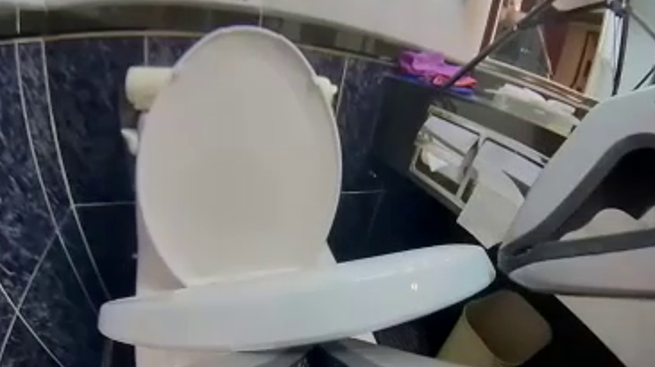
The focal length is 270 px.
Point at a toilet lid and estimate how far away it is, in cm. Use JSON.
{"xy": [238, 160], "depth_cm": 44.2}
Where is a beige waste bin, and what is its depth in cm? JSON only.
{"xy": [498, 332], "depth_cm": 71.1}
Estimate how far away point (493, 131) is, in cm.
42.1
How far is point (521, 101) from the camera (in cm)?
57.6
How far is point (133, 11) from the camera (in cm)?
41.5
